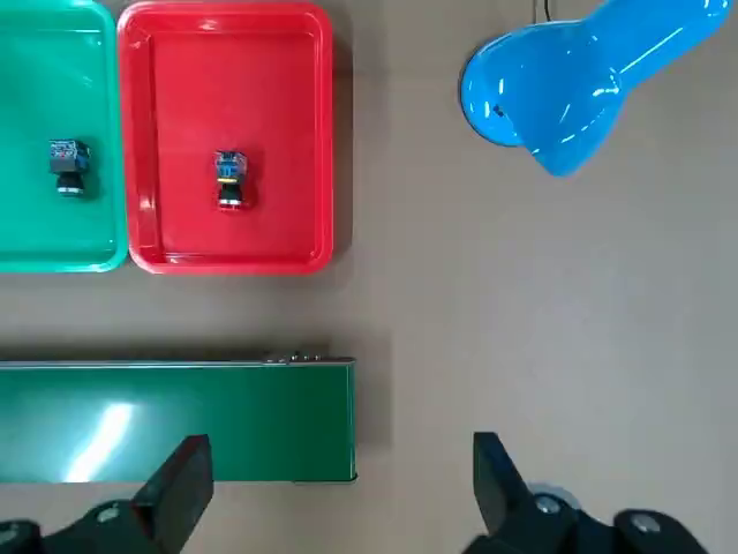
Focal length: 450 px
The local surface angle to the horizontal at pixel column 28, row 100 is 1°.
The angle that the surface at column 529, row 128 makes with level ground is 3°.
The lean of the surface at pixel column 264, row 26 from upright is 23°.
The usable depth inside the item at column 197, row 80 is 3 centimetres.
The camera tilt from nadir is 6°.
